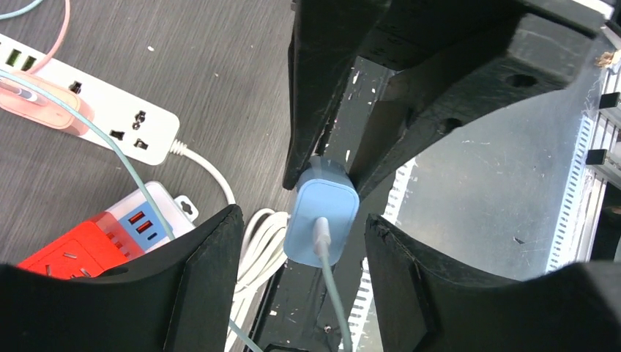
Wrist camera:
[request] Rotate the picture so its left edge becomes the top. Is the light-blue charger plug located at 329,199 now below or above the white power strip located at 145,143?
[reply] Below.
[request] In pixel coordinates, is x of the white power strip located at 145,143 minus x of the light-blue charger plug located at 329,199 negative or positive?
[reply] Negative.
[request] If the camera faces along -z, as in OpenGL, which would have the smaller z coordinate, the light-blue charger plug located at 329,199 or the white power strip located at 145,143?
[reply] The white power strip.
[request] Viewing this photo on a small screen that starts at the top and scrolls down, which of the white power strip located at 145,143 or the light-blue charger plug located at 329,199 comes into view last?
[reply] The light-blue charger plug.
